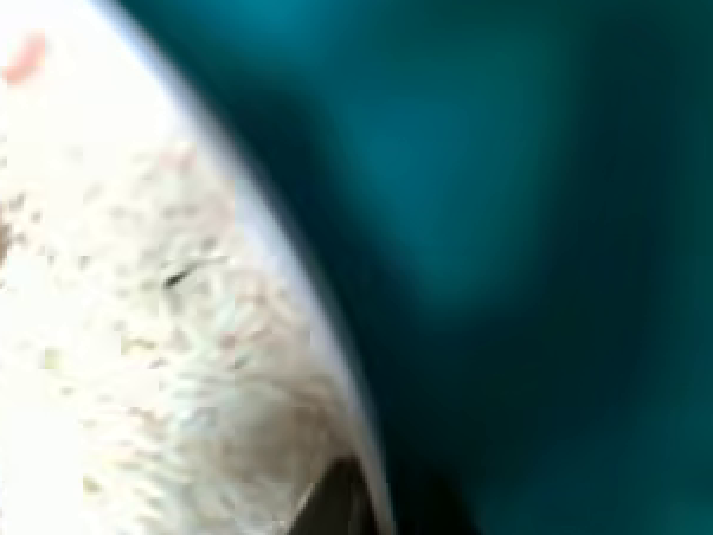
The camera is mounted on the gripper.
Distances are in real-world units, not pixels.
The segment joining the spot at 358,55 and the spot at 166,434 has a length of 52 mm.
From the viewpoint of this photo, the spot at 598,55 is 80 mm away.
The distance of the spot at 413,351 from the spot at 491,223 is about 19 mm.
